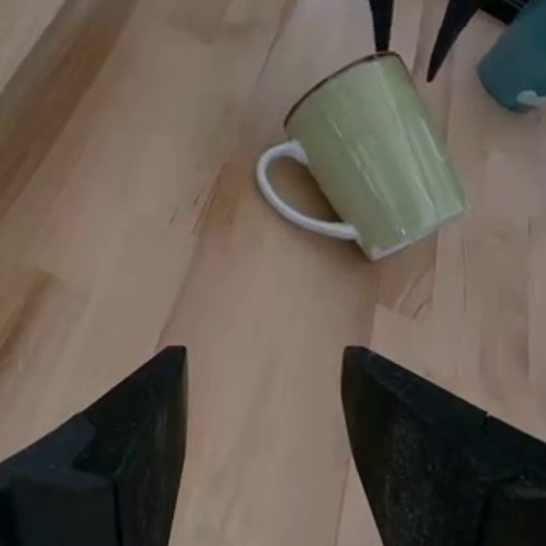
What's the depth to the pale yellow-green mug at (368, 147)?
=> about 14.0 inches
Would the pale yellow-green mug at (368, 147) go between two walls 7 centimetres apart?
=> no
